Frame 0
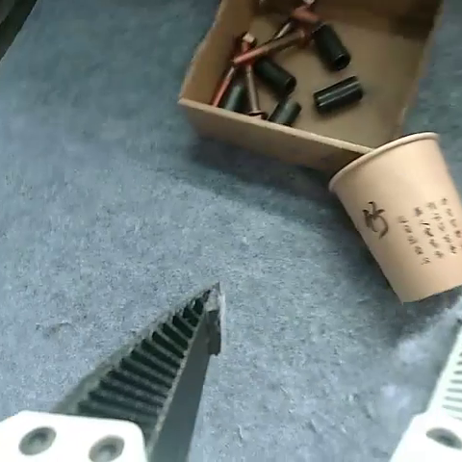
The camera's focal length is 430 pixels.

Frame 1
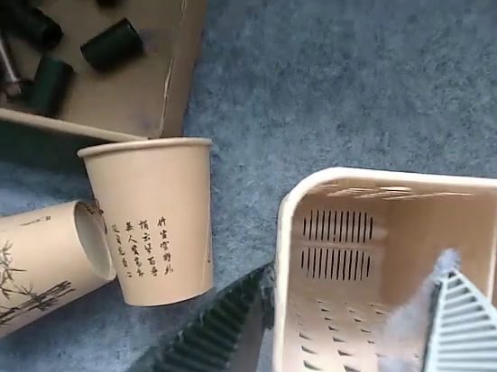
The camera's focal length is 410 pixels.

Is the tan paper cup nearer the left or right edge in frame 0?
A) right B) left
A
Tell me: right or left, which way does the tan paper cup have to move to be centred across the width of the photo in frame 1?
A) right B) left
A
